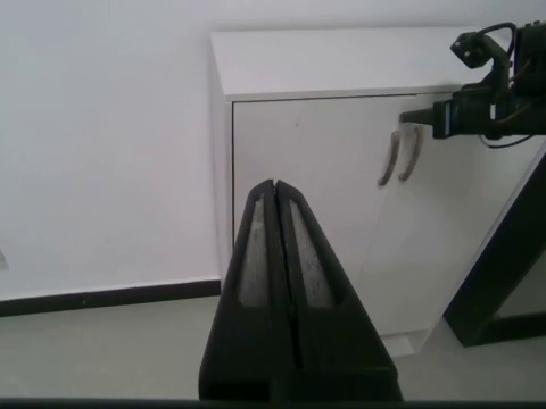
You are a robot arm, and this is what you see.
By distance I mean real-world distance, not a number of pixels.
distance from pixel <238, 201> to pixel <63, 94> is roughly 43.5 cm
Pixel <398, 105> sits 50.1 cm from the camera.
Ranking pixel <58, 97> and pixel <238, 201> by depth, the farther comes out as pixel <58, 97>.
